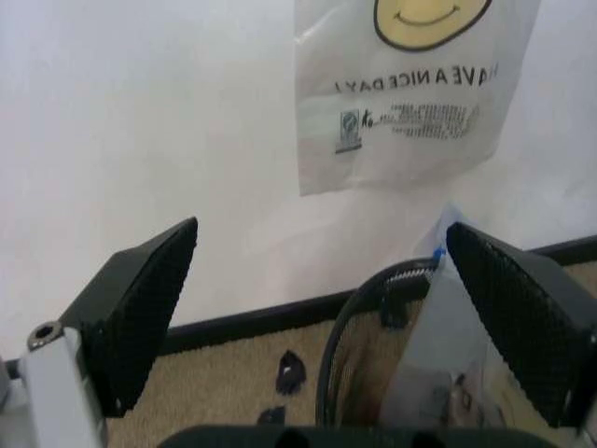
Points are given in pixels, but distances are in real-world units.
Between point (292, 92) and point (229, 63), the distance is 7.5 centimeters.
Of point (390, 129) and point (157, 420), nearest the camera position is point (390, 129).
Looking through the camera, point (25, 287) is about 42.7 centimeters away.
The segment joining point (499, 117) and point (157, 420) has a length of 61.3 centimeters.
